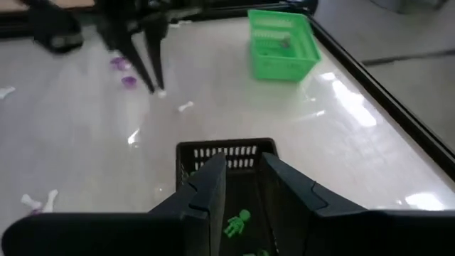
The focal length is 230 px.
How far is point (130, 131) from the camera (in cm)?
32.1
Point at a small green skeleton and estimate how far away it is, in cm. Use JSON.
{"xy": [236, 221], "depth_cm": 24.9}
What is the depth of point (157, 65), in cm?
26.4
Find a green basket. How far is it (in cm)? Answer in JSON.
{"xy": [285, 49], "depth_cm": 47.4}
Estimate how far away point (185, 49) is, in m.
0.449
